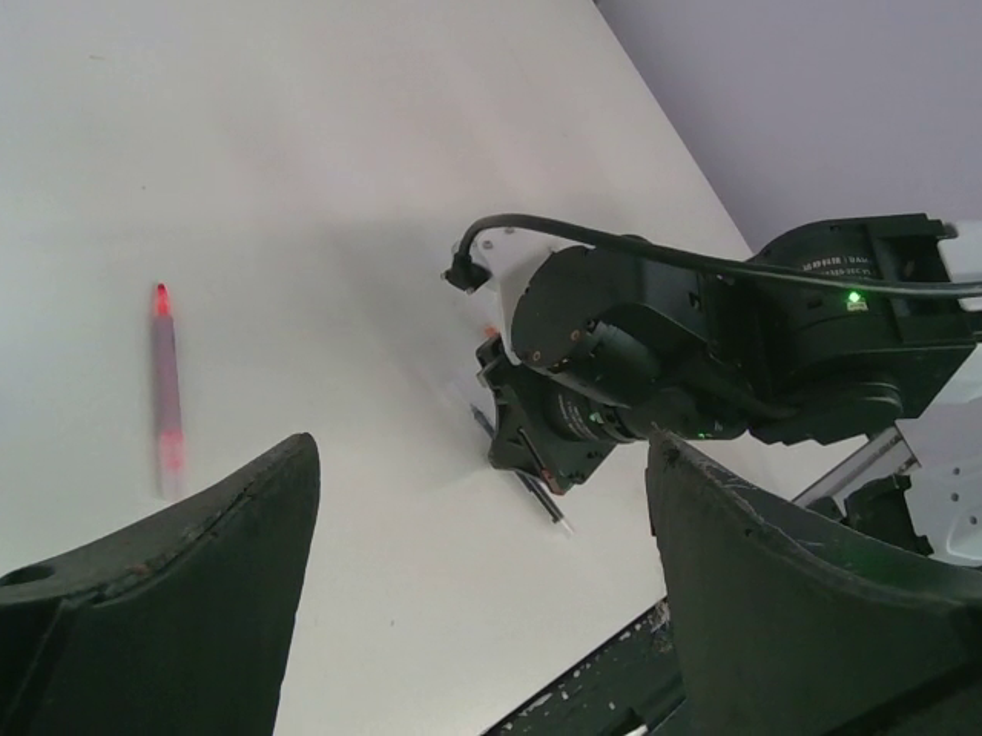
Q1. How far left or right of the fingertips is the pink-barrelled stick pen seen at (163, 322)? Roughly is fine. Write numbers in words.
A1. eight inches left

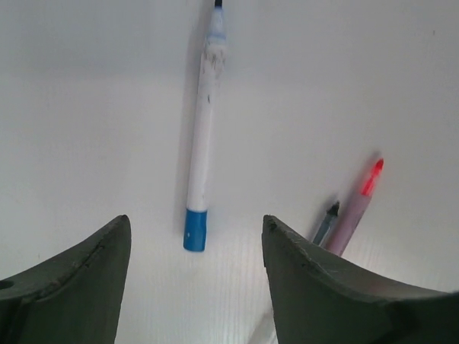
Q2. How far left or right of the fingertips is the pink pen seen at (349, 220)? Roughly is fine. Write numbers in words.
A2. four inches right

